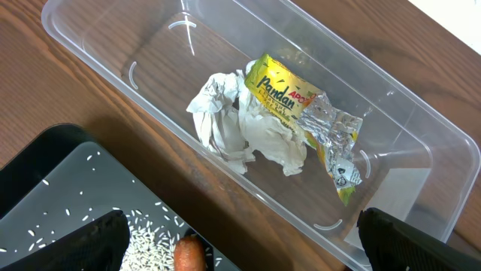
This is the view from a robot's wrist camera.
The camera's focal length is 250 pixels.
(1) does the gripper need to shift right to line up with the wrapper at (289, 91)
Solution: yes
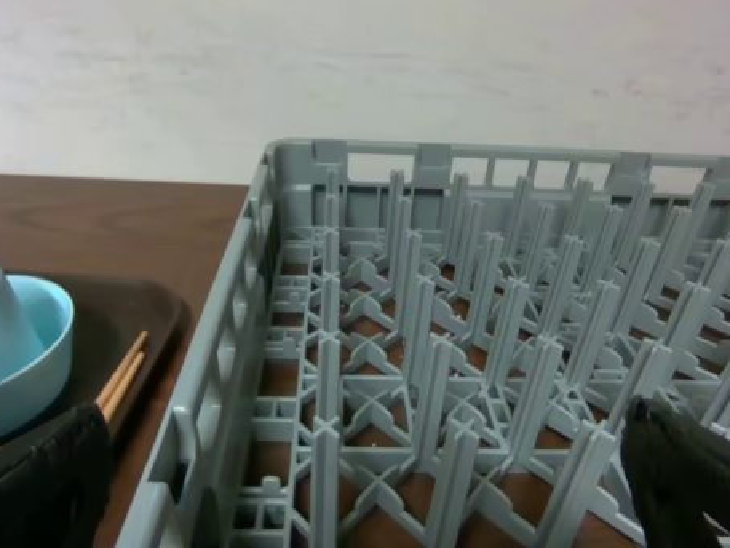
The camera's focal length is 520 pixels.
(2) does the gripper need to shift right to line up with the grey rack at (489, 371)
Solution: yes
